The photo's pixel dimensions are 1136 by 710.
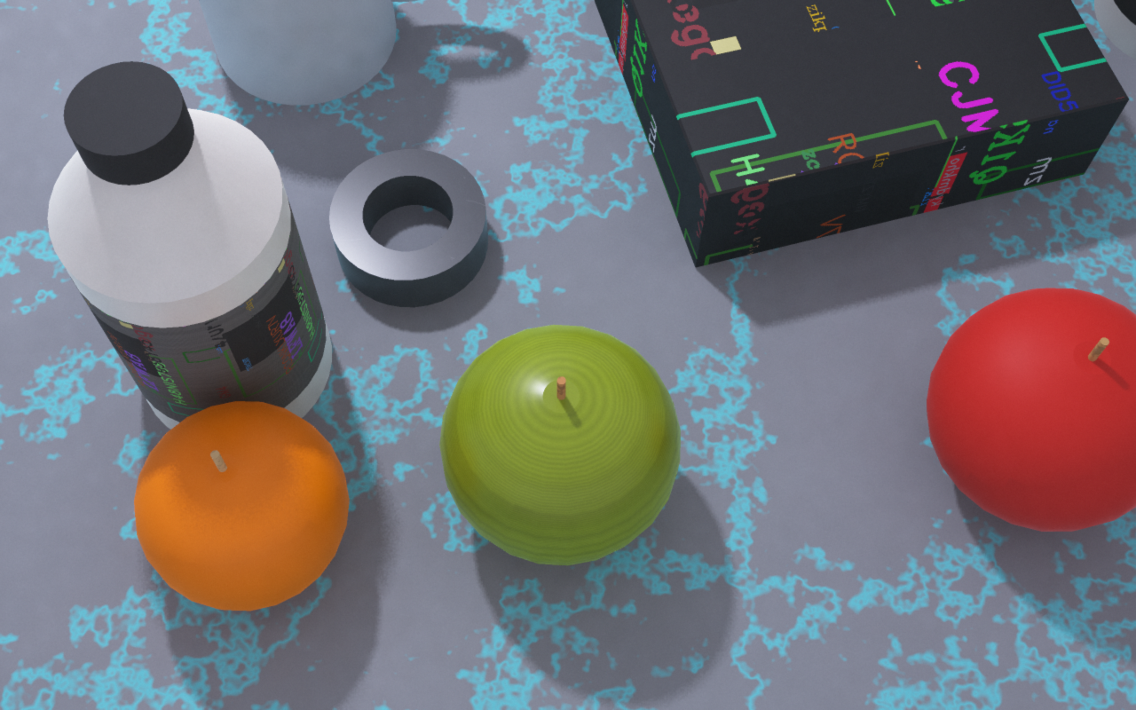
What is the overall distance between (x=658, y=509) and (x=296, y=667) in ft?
0.406

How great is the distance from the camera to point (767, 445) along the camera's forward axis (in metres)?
0.460

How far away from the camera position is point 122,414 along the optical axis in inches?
18.21

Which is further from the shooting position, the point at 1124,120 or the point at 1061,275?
the point at 1124,120

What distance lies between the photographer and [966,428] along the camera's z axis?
16.10 inches

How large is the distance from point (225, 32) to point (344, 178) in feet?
0.238

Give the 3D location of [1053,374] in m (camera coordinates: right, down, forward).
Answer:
(0.142, 0.006, 0.396)

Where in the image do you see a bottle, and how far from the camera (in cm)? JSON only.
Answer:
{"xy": [186, 248], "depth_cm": 36.5}

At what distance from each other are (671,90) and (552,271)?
77mm

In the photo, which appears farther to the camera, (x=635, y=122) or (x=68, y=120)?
(x=635, y=122)

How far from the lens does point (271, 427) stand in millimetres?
402

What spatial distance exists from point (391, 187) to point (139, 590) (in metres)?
0.164

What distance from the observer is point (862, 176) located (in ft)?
1.531

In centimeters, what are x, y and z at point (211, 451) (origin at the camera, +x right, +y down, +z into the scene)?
(-10.3, 2.8, 39.3)

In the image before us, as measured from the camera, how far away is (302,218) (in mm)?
500

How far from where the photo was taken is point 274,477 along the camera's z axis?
0.392 meters

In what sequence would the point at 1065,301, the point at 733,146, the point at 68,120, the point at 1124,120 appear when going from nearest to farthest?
the point at 68,120 < the point at 1065,301 < the point at 733,146 < the point at 1124,120

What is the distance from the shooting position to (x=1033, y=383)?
0.396m
